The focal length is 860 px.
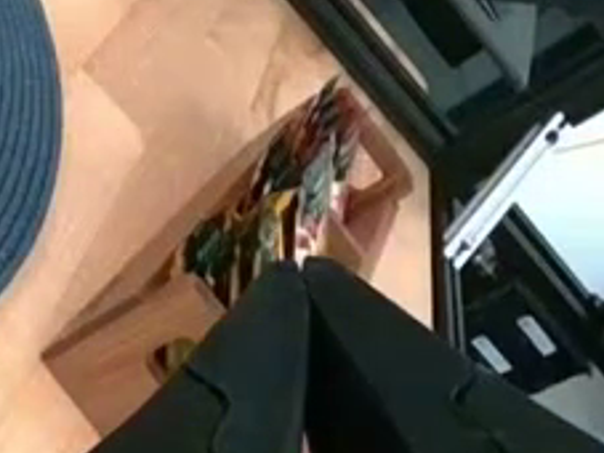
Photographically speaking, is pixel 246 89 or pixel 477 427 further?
pixel 246 89

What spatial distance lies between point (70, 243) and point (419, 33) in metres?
0.666

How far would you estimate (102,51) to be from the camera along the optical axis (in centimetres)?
42.4

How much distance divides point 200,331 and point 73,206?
0.098 m

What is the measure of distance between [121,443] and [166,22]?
0.460 metres

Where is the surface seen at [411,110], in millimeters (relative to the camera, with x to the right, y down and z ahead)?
(90, -100, 747)

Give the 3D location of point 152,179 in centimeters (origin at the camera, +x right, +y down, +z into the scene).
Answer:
(-7.2, -2.2, 40.5)

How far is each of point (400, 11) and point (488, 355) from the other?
0.356 m

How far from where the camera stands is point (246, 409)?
0.225ft

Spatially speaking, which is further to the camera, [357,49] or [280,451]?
[357,49]

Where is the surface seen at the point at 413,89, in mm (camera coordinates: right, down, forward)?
(96, -122, 772)

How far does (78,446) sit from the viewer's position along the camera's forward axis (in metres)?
0.293

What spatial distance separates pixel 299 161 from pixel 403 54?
20.01 inches

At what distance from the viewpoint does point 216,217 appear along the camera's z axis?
0.318 metres

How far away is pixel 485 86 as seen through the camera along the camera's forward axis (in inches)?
36.29

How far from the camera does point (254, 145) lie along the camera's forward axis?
46.5cm

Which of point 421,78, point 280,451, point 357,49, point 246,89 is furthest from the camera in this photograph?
point 421,78

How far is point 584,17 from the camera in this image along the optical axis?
0.703 m

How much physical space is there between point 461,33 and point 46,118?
685 mm

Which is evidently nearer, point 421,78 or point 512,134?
point 512,134

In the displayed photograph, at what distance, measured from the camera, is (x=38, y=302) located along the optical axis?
1.004ft

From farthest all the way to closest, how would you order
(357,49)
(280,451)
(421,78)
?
1. (421,78)
2. (357,49)
3. (280,451)

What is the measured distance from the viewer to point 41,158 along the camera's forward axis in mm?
343
